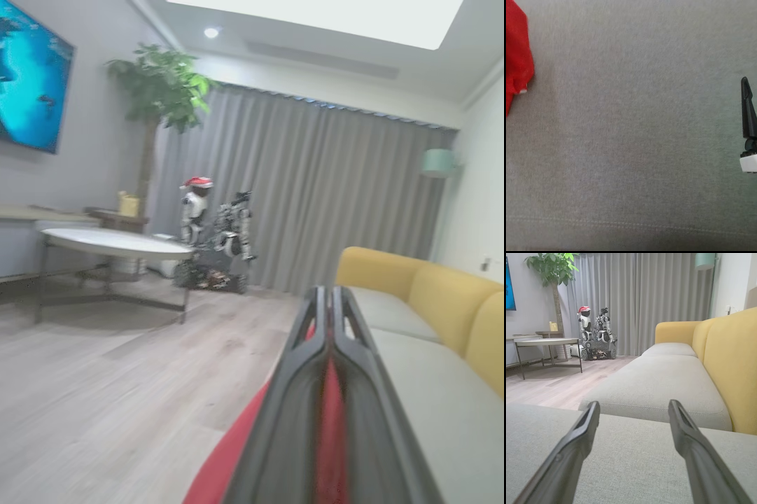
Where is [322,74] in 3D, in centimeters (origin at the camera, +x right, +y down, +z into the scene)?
(72.8, -185.1, 355.1)

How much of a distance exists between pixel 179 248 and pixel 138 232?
108.1cm

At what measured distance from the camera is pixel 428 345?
1.318 m

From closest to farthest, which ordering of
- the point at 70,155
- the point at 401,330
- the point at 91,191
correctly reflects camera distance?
the point at 401,330 → the point at 70,155 → the point at 91,191

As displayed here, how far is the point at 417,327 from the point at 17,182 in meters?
2.534

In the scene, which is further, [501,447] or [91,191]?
[91,191]

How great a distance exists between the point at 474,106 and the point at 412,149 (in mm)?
703

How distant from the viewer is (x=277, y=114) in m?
3.740

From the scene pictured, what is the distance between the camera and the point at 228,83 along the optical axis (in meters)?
3.794

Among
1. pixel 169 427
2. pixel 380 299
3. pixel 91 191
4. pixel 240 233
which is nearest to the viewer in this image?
pixel 169 427

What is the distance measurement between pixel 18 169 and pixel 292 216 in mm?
2265

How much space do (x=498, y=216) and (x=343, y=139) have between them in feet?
6.498

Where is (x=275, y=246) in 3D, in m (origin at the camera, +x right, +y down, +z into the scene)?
(0.255, -0.056, 3.767)

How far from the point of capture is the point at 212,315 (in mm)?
2521

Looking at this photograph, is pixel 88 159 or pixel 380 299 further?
pixel 88 159

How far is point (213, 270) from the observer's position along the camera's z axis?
3317 millimetres

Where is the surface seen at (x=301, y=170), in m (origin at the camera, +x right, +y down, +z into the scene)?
(0.532, -0.866, 3.685)

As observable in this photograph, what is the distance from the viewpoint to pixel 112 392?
1374 millimetres

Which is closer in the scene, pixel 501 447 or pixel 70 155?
pixel 501 447

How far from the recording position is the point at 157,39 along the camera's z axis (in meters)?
3.465

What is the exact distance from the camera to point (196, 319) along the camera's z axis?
2.371 meters

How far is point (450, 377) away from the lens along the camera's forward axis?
989 millimetres

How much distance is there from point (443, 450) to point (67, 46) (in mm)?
2937
